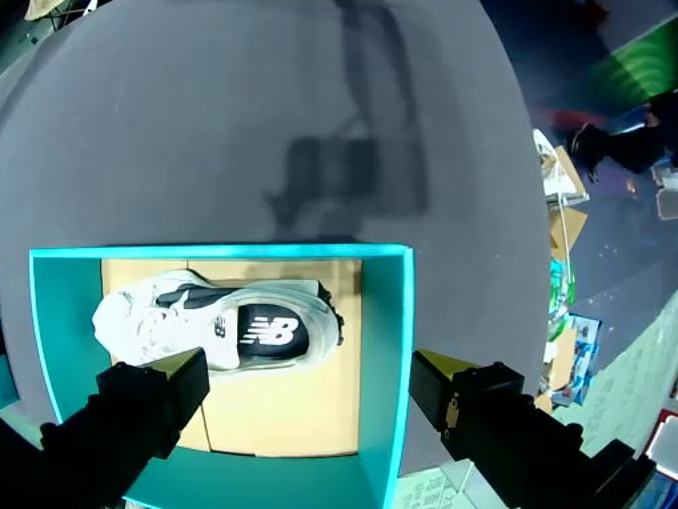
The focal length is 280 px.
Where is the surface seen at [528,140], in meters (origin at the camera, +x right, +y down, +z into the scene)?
(0.341, -0.200, 0.390)

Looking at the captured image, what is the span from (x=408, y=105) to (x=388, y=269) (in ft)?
0.840

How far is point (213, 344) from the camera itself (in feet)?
0.728

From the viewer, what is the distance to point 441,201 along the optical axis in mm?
359

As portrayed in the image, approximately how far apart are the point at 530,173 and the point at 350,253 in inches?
15.67

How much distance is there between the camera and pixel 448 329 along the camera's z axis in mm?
359

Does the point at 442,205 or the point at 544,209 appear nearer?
the point at 442,205

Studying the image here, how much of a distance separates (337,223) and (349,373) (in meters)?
0.189

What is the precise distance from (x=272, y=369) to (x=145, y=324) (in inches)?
5.36

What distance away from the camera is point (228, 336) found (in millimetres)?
224

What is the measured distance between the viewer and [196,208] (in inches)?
12.37

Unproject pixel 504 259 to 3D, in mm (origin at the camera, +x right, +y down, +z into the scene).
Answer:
(250, 7, 374)

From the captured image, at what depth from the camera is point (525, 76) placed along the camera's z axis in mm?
1245

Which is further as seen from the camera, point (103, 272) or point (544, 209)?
point (544, 209)

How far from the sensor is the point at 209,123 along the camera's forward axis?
1.038 feet

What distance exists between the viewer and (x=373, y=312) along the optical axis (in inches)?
11.48

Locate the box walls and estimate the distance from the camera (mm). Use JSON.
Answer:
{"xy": [386, 372], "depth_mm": 239}

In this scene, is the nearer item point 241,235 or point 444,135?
point 241,235
